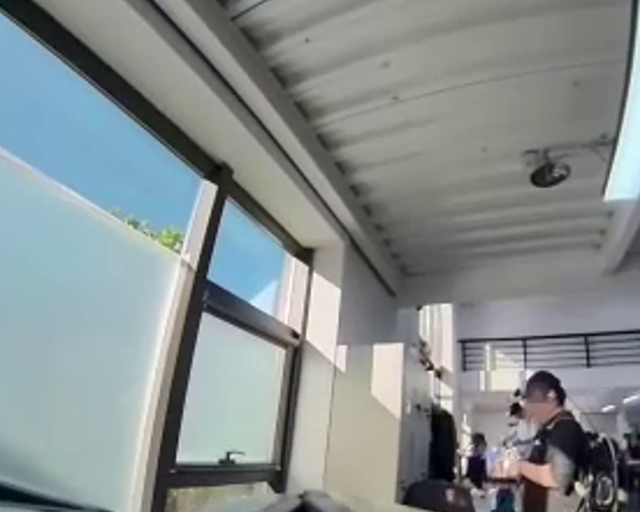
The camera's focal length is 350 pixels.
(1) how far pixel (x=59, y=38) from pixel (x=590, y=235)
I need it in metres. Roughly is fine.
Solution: Around 3.25 metres, point to point.
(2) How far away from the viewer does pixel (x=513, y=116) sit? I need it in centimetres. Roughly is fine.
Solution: It's about 162 centimetres away.
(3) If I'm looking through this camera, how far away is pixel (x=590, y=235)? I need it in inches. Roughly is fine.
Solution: Roughly 90 inches.
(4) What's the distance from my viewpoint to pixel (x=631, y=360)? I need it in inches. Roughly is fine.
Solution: Estimated at 148 inches.
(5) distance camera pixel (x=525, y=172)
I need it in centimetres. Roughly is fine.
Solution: I'd estimate 192 centimetres.
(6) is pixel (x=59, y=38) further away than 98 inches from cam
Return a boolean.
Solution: False
